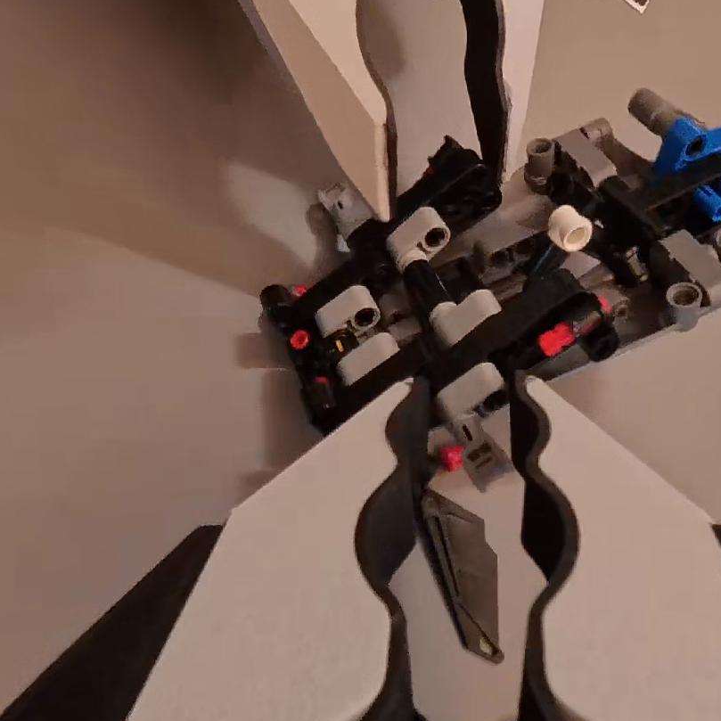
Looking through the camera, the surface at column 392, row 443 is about 4.4 inches away.
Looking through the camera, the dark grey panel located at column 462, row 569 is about 7.1 inches away.
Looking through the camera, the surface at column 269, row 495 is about 3.9 inches away.
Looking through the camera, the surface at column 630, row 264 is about 6.4 inches away.
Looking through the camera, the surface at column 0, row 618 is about 6.3 inches away.
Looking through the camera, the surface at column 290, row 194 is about 8.2 inches away.
